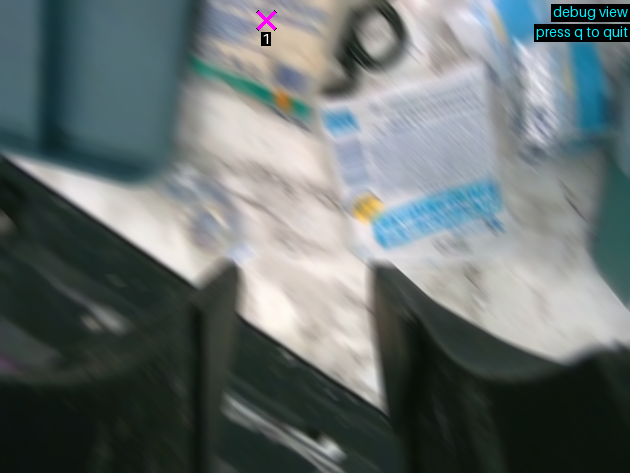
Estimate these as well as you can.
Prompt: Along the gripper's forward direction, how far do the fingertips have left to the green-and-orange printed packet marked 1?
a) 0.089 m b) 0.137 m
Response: b

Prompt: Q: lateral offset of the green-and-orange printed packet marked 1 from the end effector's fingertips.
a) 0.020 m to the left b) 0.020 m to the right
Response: a

